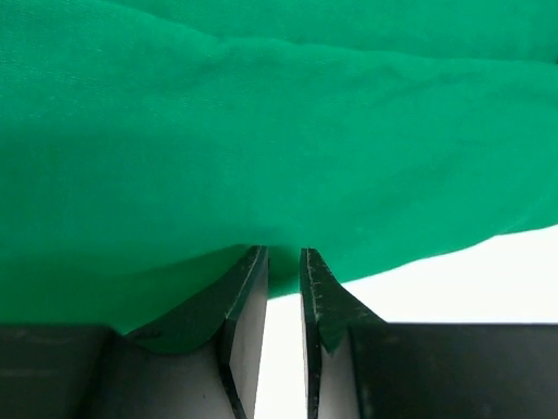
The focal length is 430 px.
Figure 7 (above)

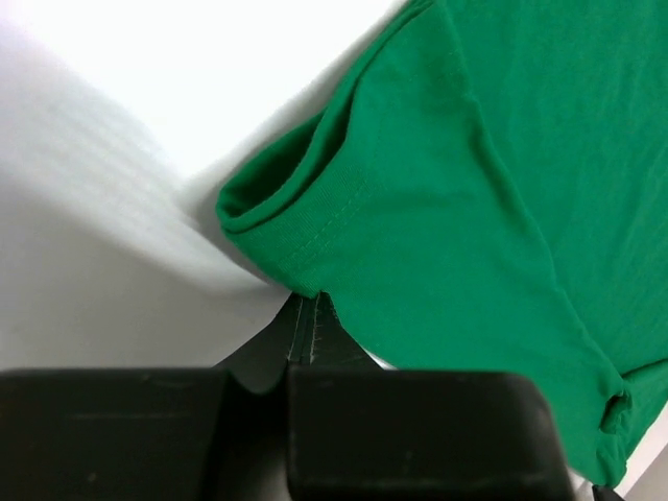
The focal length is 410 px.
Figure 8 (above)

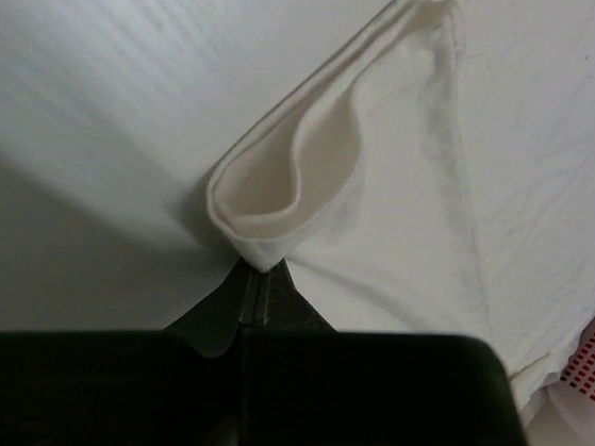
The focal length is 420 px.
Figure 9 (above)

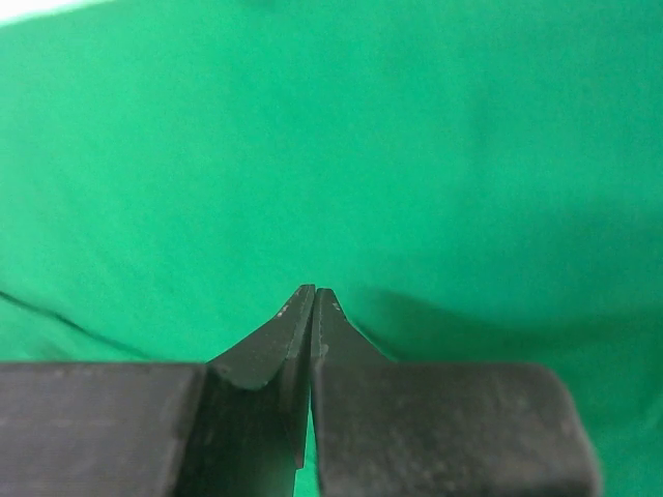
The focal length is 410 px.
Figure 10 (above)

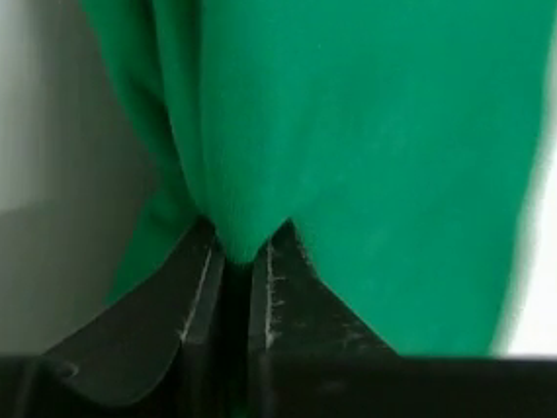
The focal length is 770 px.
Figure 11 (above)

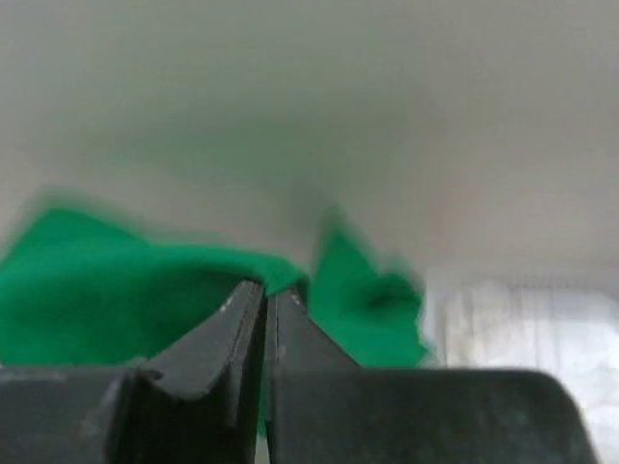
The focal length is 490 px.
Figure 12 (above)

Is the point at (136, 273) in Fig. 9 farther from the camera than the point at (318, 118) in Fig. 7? no
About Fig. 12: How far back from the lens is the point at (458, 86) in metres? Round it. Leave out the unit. 0.53
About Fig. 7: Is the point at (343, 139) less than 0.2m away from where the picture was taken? yes
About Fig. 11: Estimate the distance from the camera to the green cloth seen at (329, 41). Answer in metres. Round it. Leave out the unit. 0.19
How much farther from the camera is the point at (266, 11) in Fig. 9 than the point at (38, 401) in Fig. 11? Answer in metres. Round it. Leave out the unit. 0.07
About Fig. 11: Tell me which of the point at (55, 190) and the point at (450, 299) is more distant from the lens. point at (450, 299)
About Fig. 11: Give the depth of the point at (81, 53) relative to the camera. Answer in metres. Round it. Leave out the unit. 0.17
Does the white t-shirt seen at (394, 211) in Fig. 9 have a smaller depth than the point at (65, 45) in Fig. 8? no
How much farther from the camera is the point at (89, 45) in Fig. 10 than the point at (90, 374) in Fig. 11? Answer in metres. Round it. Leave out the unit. 0.20
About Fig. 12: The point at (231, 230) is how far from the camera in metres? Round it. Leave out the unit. 0.71
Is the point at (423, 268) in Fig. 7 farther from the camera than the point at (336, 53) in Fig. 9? yes
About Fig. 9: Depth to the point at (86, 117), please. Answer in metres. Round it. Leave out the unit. 0.10
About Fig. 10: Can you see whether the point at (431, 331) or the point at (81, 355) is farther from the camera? point at (81, 355)
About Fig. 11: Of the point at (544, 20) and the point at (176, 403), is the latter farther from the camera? no
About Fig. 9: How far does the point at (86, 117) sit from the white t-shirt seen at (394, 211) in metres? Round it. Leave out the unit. 0.14
